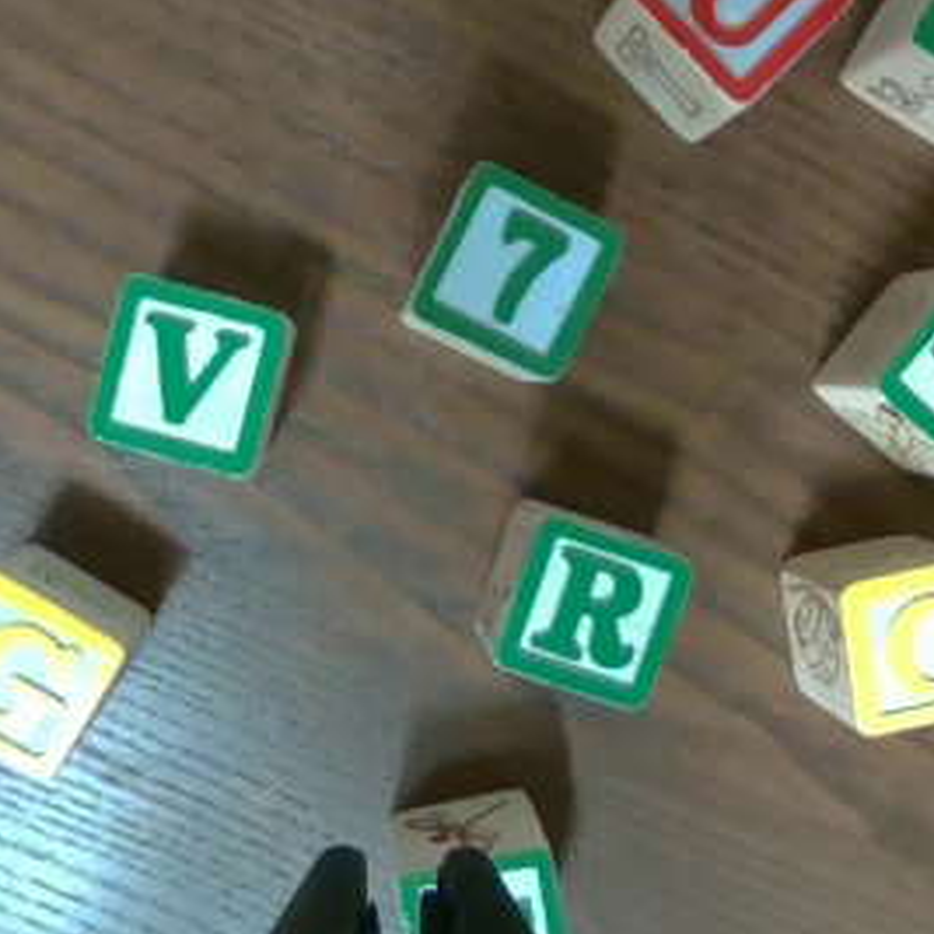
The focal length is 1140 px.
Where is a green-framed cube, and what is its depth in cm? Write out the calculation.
Pixel: (190, 386)
Endpoints: (107, 355), (277, 398)
Size in the image = √((277 - 107)² + (398 - 355)²) = 175 px
Actual size ≈ 3.0 cm
Distance from the camera = focal length × actual size / size in the image = 1140 × 3.0 / 175 = 19.5 cm
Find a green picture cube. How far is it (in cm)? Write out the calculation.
Pixel: (585, 592)
Endpoints: (556, 687), (610, 525)
Size in the image = √((610 - 556)² + (687 - 525)²) = 171 px
Actual size ≈ 3.1 cm
Distance from the camera = focal length × actual size / size in the image = 1140 × 3.1 / 171 = 20.7 cm
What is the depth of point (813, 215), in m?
0.230
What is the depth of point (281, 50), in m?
0.222
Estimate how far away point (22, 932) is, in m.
0.242
